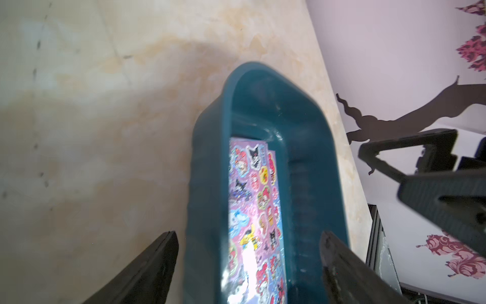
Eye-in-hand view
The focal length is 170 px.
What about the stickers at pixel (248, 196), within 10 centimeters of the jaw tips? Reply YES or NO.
YES.

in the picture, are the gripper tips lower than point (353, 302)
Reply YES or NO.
NO.

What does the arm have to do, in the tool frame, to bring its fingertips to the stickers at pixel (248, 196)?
Right 0.4 centimeters / down 2.7 centimeters / forward 6.3 centimeters.

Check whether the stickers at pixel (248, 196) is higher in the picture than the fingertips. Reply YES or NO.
YES.

